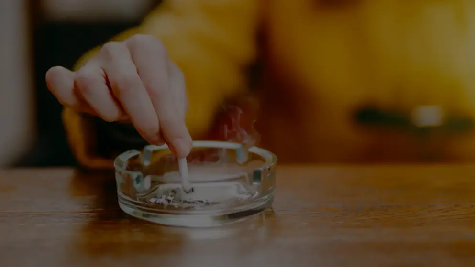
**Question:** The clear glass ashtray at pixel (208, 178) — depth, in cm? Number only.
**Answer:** 51.9

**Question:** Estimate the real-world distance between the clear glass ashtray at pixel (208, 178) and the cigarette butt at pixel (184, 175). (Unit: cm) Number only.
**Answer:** 3.1

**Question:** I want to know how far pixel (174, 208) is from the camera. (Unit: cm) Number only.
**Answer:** 46.4

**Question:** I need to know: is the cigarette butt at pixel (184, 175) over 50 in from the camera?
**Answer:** nope

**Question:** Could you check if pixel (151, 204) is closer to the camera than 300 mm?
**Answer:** nope

